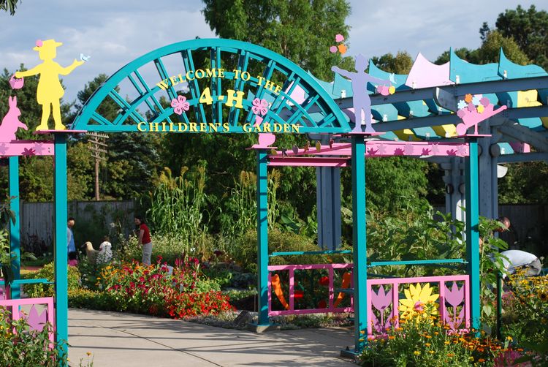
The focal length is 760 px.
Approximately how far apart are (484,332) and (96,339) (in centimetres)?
428

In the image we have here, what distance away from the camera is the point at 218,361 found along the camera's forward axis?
7.30m

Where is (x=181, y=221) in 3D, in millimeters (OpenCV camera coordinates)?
(-2025, 825, 16719)

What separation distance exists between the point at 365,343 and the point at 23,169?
27.5 m

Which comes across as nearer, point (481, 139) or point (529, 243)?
point (481, 139)

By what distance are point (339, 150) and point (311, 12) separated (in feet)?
53.9

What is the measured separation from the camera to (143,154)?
41.9 meters

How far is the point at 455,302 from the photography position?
313 inches

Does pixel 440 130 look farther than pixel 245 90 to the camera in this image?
No

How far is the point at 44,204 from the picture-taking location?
25703 mm

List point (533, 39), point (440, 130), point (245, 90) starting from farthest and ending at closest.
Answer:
point (533, 39) → point (245, 90) → point (440, 130)

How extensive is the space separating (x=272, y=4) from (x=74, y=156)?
1839cm

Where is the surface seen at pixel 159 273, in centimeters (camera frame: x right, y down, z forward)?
(-166, 130, 1105)

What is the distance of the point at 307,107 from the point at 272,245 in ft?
22.2

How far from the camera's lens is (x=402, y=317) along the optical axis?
7254mm

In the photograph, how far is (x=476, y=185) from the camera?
8016mm

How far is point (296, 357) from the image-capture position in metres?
7.49

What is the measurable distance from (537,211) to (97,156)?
69.4 ft

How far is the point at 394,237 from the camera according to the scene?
32.0 ft

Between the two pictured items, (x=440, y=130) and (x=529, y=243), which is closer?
(x=440, y=130)

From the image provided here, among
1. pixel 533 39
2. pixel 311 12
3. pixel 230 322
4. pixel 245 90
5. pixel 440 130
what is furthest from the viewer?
pixel 533 39

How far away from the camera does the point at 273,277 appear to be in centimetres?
968

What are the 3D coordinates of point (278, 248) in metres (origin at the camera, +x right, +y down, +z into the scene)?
(0.09, 1.17, 13.77)
